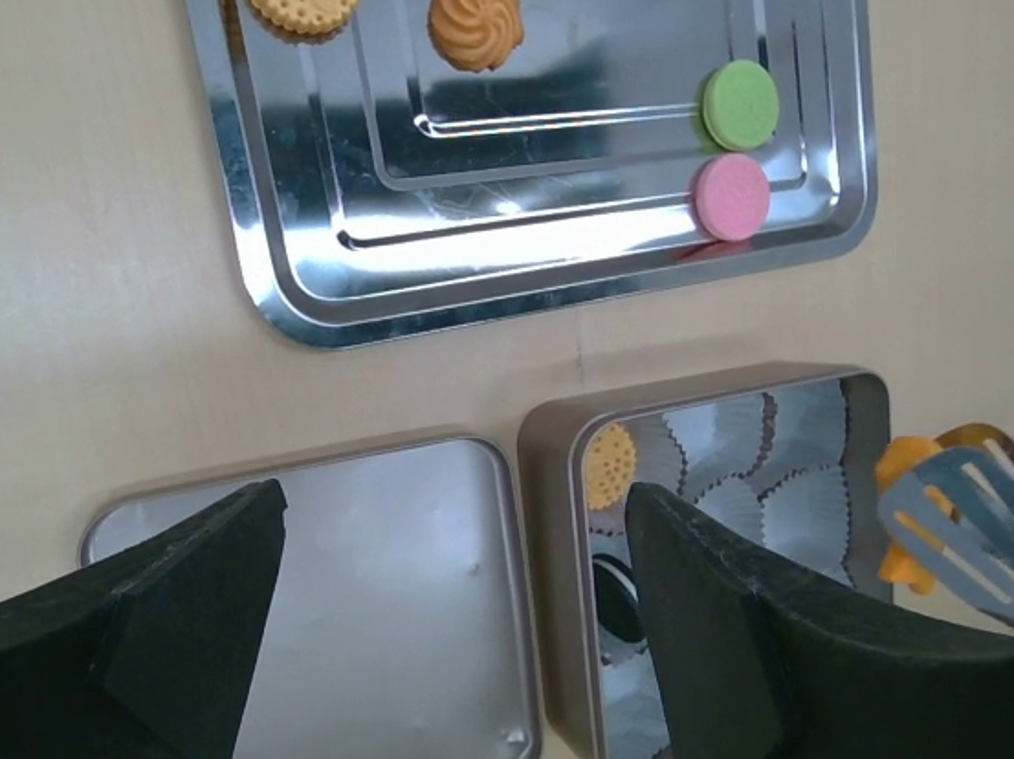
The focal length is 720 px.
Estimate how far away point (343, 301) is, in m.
0.309
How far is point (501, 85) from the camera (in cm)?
32.6
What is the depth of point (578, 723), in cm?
33.7
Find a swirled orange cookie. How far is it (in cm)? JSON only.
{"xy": [473, 17], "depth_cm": 30.4}
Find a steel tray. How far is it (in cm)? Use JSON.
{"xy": [413, 195], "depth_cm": 31.6}
